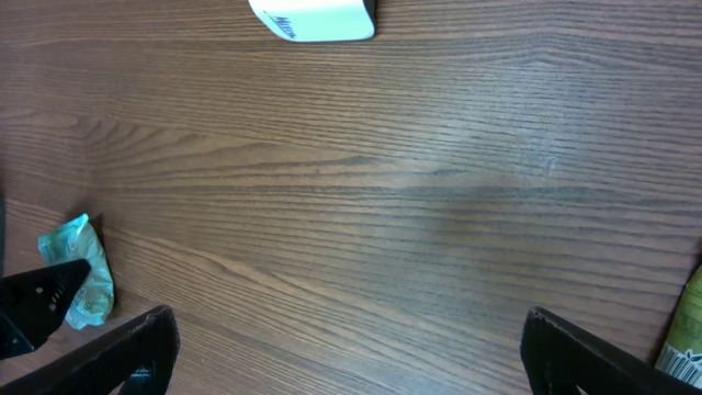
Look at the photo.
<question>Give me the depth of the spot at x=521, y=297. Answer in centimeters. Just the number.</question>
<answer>26.1</answer>
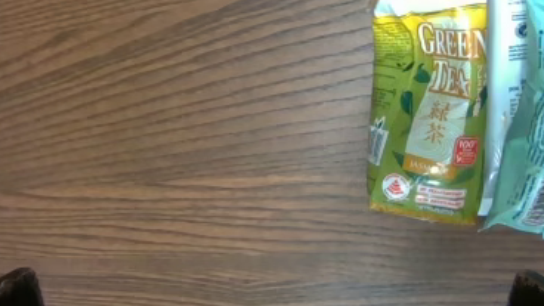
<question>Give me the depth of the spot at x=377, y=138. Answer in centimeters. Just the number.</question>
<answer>25.8</answer>
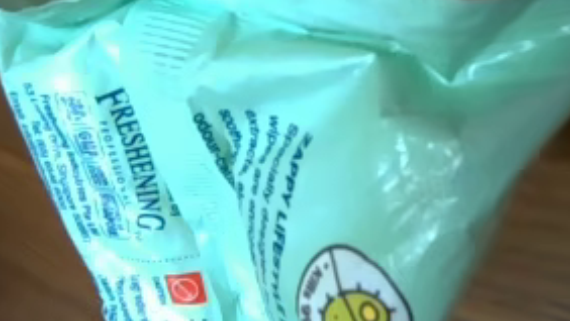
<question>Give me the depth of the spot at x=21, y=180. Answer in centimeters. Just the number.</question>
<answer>39.6</answer>
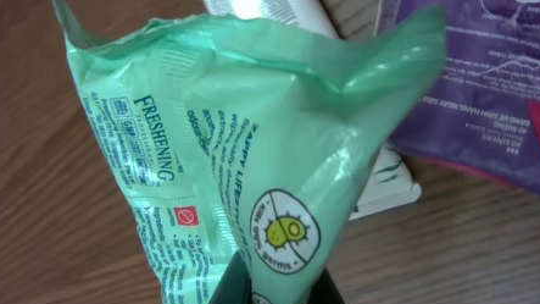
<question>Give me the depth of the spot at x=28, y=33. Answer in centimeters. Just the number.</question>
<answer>29.8</answer>
